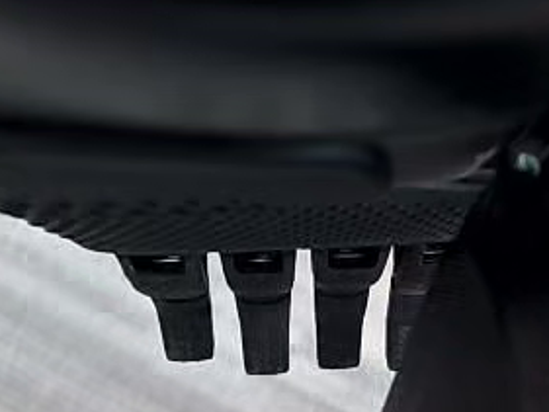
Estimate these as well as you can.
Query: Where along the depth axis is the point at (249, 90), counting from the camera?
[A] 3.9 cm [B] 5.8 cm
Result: B
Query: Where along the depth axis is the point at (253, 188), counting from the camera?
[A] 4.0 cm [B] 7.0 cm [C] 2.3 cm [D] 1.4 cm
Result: B
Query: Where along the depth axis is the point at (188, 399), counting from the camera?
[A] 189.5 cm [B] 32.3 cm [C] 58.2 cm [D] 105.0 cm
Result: C
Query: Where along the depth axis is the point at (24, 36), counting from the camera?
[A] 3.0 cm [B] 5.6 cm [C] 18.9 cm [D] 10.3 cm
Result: B
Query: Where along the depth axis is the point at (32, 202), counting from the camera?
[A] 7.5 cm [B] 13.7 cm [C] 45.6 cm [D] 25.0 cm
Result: A
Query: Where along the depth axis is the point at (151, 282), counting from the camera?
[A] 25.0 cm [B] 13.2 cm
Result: B
